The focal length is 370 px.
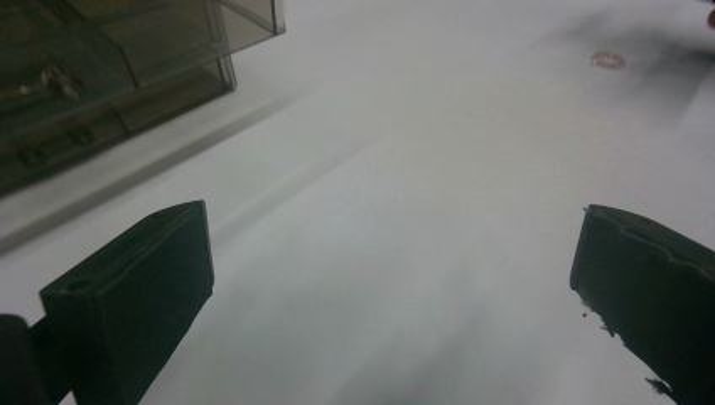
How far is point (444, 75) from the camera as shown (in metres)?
0.300

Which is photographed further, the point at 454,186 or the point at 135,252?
the point at 454,186

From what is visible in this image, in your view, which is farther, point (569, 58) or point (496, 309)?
point (569, 58)

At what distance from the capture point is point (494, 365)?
0.154 metres

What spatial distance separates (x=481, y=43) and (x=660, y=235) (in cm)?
31.8

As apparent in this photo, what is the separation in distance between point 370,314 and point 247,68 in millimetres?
226

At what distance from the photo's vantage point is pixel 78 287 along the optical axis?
0.058 metres

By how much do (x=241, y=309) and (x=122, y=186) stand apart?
0.109m

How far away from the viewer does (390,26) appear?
1.167ft

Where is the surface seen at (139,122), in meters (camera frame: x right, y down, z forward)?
(-0.139, -0.051, 0.231)

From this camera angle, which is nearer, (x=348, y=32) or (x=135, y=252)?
(x=135, y=252)

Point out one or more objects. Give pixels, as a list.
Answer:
- bracelet (607,59)

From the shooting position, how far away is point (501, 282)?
179mm

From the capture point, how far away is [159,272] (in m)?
0.068

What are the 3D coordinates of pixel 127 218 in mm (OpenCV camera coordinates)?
(-122, 8, 193)

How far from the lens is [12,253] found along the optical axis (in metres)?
0.177

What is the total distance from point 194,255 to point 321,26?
32.6cm

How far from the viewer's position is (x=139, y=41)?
0.206 metres
